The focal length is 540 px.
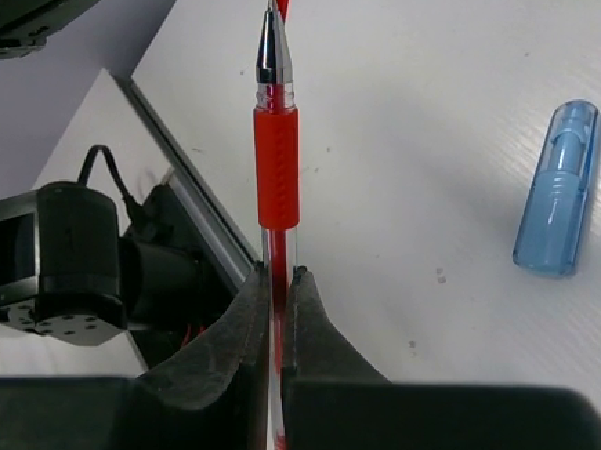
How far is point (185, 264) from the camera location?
383mm

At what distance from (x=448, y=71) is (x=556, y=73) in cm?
6.1

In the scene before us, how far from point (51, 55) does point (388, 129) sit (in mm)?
395

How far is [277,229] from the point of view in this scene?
13.6 centimetres

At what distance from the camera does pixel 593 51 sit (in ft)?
0.858

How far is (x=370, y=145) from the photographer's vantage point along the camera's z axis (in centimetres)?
33.8

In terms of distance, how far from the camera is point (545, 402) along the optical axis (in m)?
0.033

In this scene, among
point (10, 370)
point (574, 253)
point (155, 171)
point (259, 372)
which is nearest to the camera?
point (259, 372)

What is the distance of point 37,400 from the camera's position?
0.033 metres

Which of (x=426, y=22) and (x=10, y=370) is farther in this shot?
(x=10, y=370)

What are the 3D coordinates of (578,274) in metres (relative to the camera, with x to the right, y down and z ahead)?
(0.128, 0.022, 0.247)

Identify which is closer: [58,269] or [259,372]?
[259,372]

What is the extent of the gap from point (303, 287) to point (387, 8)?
27.6 centimetres

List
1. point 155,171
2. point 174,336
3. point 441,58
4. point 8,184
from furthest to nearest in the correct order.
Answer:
point 8,184
point 155,171
point 174,336
point 441,58

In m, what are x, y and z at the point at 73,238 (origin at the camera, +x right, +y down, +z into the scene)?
(-0.127, 0.007, 0.303)

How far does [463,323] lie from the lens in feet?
0.909

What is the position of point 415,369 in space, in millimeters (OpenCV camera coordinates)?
(61, 77, 289)

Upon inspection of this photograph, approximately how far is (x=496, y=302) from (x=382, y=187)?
0.097 m

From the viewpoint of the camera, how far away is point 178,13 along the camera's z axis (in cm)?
51.6

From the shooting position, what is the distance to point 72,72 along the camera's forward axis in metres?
0.573

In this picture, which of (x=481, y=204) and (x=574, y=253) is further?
(x=481, y=204)

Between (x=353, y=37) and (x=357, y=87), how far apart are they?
3.8cm

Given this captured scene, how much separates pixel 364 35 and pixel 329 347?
30.8 cm
